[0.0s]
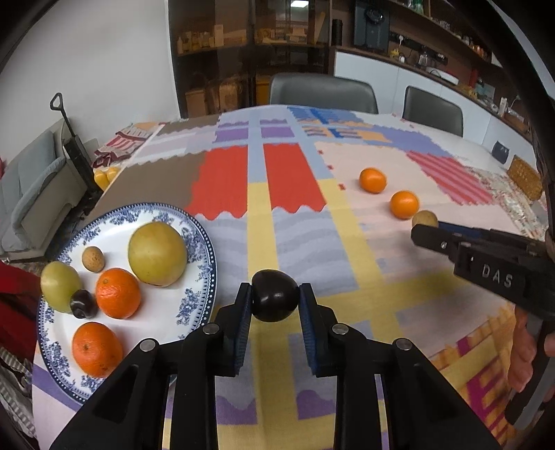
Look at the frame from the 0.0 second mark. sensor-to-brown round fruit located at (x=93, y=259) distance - 14.9 cm
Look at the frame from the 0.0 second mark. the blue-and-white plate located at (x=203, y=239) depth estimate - 17.6 cm
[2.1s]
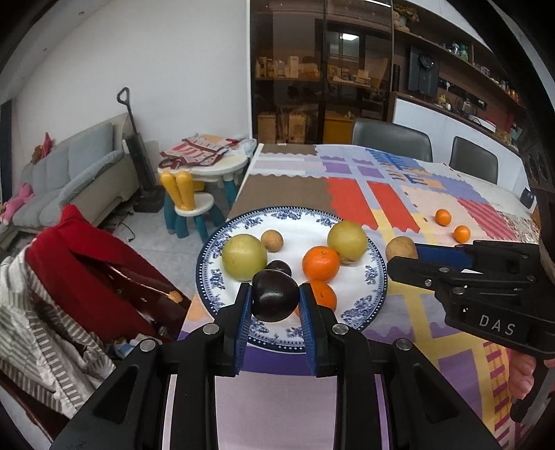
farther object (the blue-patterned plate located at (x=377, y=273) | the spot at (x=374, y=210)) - the spot at (x=374, y=210)
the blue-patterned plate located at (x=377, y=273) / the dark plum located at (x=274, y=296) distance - 16.3 cm
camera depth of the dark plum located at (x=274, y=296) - 10.7 cm
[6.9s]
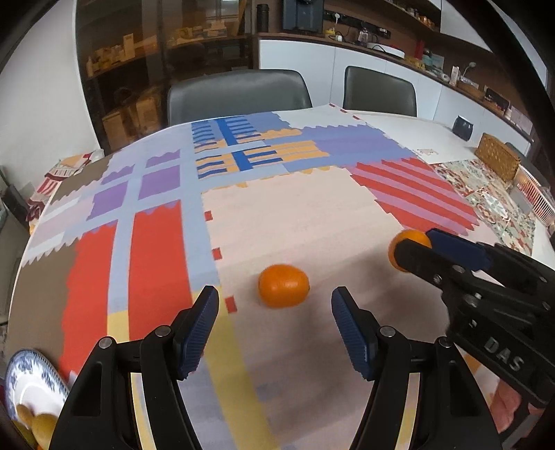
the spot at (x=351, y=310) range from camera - 8.9 cm
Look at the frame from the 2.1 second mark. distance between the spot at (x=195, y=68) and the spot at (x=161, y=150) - 78.1 cm
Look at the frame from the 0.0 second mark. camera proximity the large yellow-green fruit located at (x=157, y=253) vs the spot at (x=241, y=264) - the large yellow-green fruit located at (x=157, y=253)
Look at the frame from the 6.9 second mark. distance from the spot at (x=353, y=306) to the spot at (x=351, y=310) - 0.4 cm
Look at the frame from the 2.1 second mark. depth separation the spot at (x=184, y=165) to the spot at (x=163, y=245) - 22.9 cm
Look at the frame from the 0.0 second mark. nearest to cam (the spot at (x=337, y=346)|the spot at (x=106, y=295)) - the spot at (x=337, y=346)
